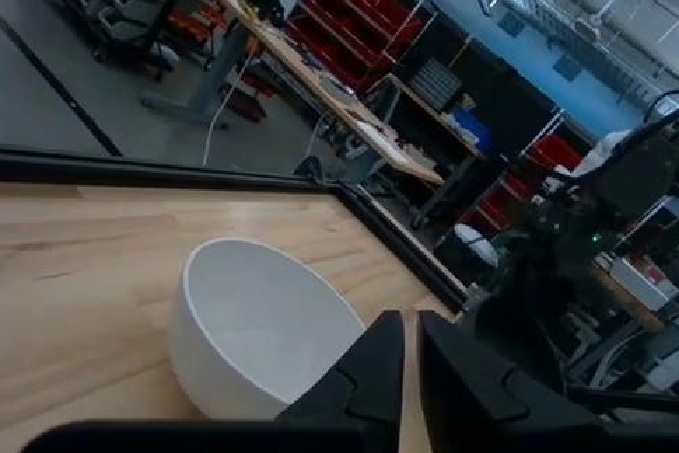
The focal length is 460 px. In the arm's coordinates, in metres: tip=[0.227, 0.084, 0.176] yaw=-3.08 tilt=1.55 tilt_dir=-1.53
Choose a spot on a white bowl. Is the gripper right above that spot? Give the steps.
White bowl: at (263, 328)
Going straight down, the gripper lands: below the image
Gap right in the image ≈ 0.006 m
Gap up in the image ≈ 0.208 m
Image right, in the arm's axes = (cos(yaw), sin(yaw)) = (cos(-3.08), sin(-3.08)) = (-0.998, -0.062)
Image up, in the arm's axes = (-sin(yaw), cos(yaw)) = (0.062, -0.998)
Move = gap right × image right + gap up × image up = 0.006 × (-0.998, -0.062) + 0.208 × (0.062, -0.998) = (0.007, -0.208) m
New position = tip + move = (0.227, 0.084) + (0.007, -0.208) = (0.234, -0.124) m
Length of the move = √(0.007² + (-0.208)²) = 0.208 m
Lined up (within 0.02 m)? 0.208 ≥ 0.02, so no
